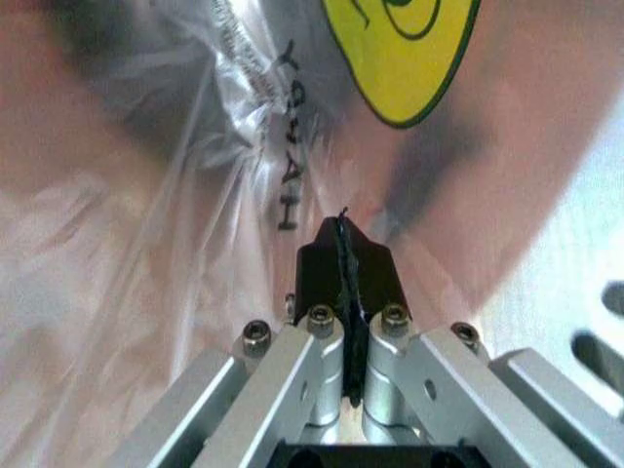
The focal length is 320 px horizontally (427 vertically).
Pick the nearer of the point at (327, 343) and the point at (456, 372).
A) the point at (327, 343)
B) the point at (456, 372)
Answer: B
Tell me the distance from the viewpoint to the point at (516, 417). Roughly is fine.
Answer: 0.06 m
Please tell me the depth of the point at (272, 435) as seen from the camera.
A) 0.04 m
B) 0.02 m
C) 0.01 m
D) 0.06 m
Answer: D
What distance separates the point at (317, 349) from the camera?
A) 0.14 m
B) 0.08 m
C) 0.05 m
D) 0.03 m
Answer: B
